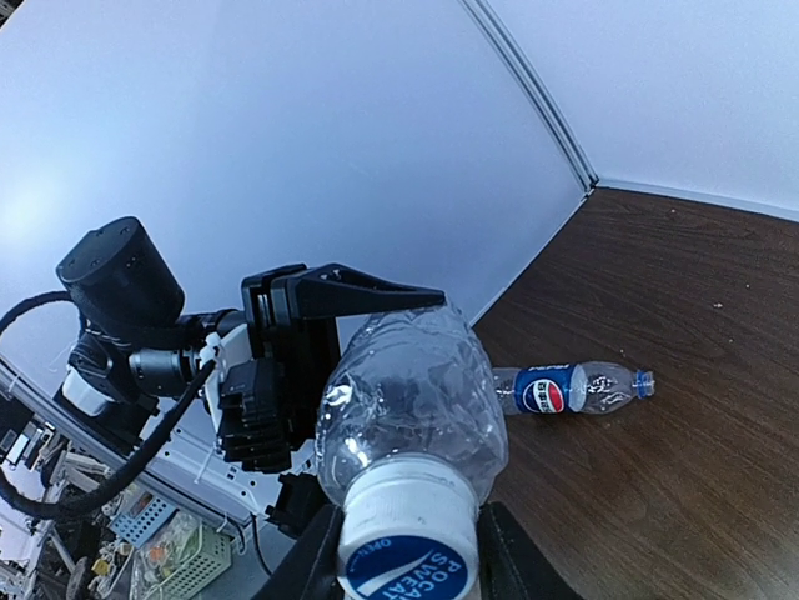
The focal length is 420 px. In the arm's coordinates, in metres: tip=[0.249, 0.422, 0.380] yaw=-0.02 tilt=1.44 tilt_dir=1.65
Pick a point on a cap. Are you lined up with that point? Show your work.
Cap: at (408, 531)
Going straight down, the gripper lands at: (412, 524)
Error right in the image ≈ 0.011 m
Error up in the image ≈ -0.011 m
Image right, in the arm's axes = (cos(yaw), sin(yaw)) = (cos(-0.02), sin(-0.02)) = (1.000, -0.020)
Image up, in the arm's axes = (-sin(yaw), cos(yaw)) = (0.020, 1.000)
Move = error right · image right + error up · image up = 0.011 · (1.000, -0.020) + (-0.011) · (0.020, 1.000) = (0.011, -0.011) m
New position = tip + move = (0.249, 0.422) + (0.011, -0.011) = (0.260, 0.411) m
Distance to move = √(0.011² + (-0.011)²) = 0.016 m
Lined up (within 0.02 m)? 0.016 < 0.02, so yes
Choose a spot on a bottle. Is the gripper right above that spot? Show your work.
Bottle: at (592, 388)
Going straight down, the gripper lands at: (412, 524)
Error right in the image ≈ 0.023 m
Error up in the image ≈ 0.269 m
Image right, in the arm's axes = (cos(yaw), sin(yaw)) = (cos(-0.02), sin(-0.02)) = (1.000, -0.020)
Image up, in the arm's axes = (-sin(yaw), cos(yaw)) = (0.020, 1.000)
Move = error right · image right + error up · image up = 0.023 · (1.000, -0.020) + 0.269 · (0.020, 1.000) = (0.028, 0.269) m
New position = tip + move = (0.249, 0.422) + (0.028, 0.269) = (0.277, 0.691) m
Distance to move = √(0.028² + 0.269²) = 0.270 m
Lined up (within 0.02 m)? 0.270 ≥ 0.02, so no
